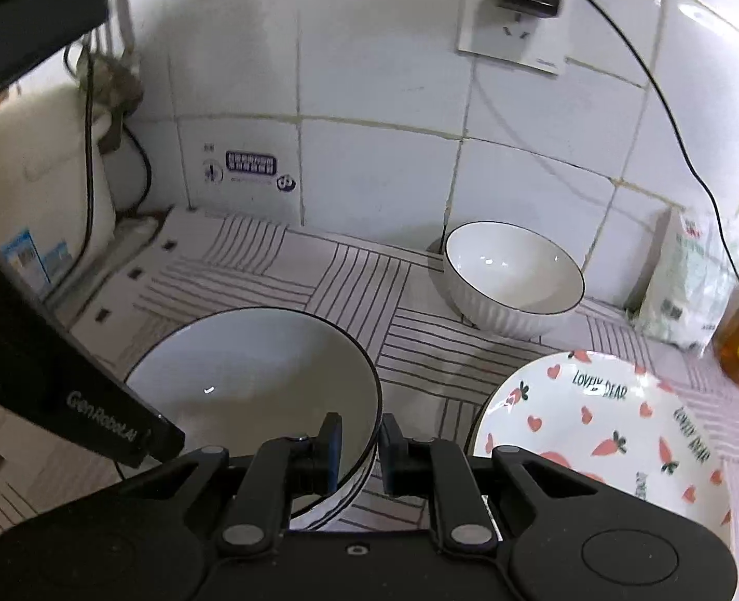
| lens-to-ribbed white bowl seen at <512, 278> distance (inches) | 12.9 |
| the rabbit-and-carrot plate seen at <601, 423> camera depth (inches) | 8.6 |
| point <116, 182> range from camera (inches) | 15.3 |
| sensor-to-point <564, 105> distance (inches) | 10.2 |
